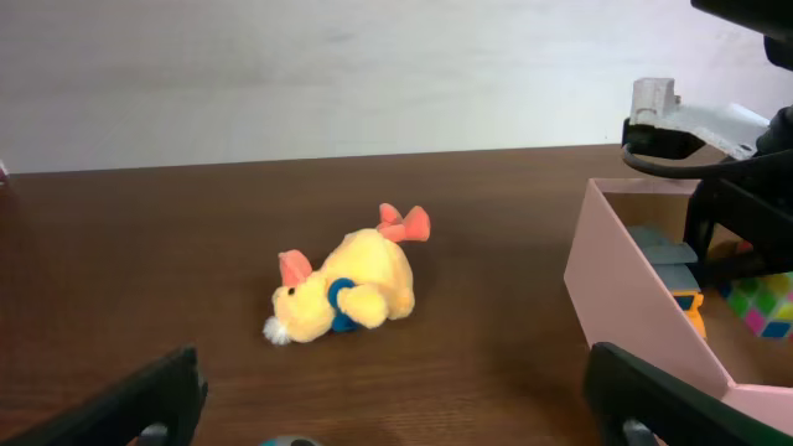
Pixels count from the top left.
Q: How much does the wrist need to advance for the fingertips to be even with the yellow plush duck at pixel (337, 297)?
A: Around 17.2 cm
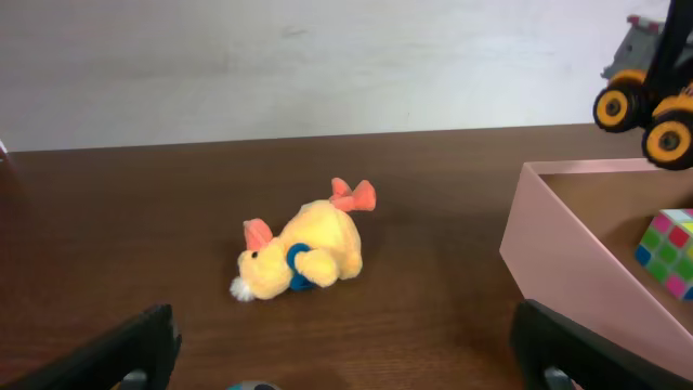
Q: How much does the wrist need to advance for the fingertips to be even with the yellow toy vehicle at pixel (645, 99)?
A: Around 15.2 cm
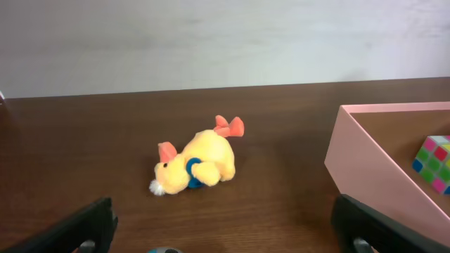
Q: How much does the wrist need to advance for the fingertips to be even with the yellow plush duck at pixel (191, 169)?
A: Around 17.3 cm
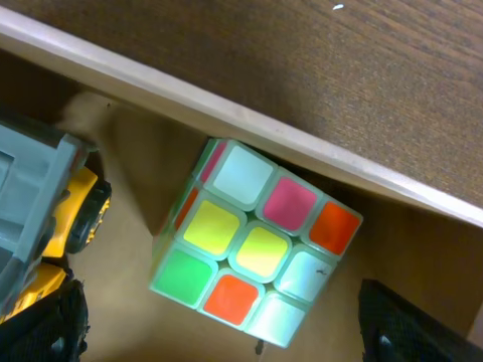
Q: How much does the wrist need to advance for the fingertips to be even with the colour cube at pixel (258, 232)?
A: Around 2.3 cm
